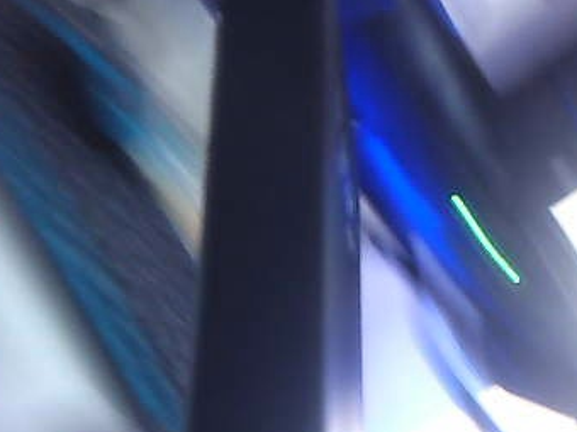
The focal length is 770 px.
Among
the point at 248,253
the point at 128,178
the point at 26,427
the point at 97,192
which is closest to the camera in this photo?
the point at 248,253

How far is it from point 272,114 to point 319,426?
1.44 inches

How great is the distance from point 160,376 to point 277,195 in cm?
26.3

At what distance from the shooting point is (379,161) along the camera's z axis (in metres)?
0.269

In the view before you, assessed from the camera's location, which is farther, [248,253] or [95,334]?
[95,334]

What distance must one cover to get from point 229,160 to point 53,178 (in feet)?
0.921

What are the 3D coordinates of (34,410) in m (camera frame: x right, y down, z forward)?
(-0.089, 0.069, 0.281)

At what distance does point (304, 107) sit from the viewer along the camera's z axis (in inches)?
3.60

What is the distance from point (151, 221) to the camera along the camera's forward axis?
1.354ft

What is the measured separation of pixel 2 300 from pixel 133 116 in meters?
0.170

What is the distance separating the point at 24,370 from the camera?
289 mm

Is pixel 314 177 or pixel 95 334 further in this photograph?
pixel 95 334

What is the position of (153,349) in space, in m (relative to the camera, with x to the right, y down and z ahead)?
(-0.057, 0.058, 0.337)

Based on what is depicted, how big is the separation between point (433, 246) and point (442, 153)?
42mm

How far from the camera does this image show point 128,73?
0.460 meters

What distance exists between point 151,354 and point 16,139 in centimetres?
11.2

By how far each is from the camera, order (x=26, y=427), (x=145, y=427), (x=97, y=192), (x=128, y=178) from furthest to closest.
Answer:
(x=128, y=178)
(x=97, y=192)
(x=145, y=427)
(x=26, y=427)

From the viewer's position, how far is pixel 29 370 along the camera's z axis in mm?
291

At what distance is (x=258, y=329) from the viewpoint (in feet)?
0.258

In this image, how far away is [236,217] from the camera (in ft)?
0.275

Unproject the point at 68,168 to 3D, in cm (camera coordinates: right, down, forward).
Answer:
(-9.9, -2.1, 36.6)

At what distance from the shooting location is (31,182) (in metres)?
0.351

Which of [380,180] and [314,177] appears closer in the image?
[314,177]
